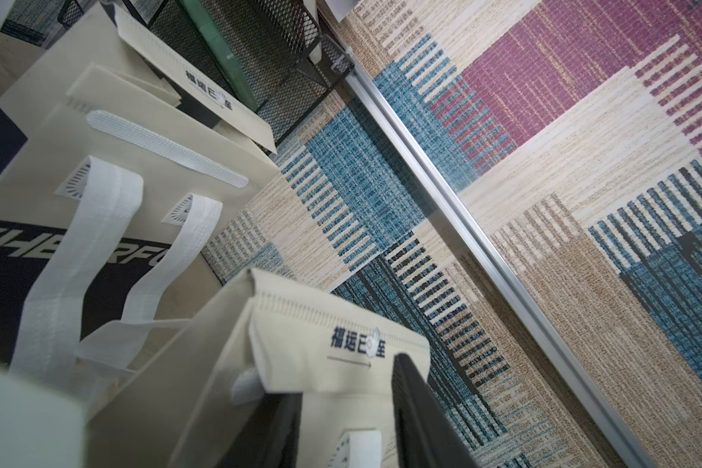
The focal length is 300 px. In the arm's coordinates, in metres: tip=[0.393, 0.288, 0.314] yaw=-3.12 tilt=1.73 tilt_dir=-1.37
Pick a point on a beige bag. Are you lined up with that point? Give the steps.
Beige bag: at (276, 333)
Spot straight below the gripper: (349, 376)
Offset right in the picture ~ -0.031 m
Offset up in the picture ~ -0.017 m (as if seen from straight overhead; perspective puts the point's pixel above the landing spot)
Picture right, in the arm's axes = (cos(yaw), sin(yaw)) = (cos(-3.12), sin(-3.12)) = (-1.000, -0.022)
Picture up, in the arm's axes = (-sin(yaw), cos(yaw)) = (0.022, -1.000)
Move = offset right * picture right + offset up * picture up = -0.031 * (-1.000, -0.022) + (-0.017) * (0.022, -1.000) = (0.031, 0.018) m
Target = tip + move = (0.393, 0.288) + (0.031, 0.018) = (0.424, 0.306) m
Length of the move = sqrt(0.031**2 + 0.018**2) = 0.036 m
Lined up (within 0.02 m)? 0.036 >= 0.02, so no
